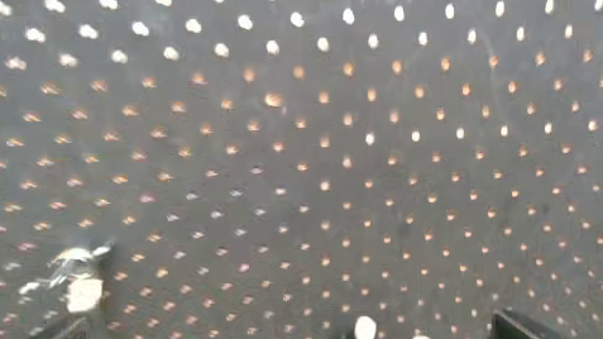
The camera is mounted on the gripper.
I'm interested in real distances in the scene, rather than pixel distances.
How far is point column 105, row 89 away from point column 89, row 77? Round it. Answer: 0.01 m
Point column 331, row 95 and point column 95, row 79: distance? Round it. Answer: 0.12 m
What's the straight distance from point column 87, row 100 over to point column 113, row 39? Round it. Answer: 0.03 m
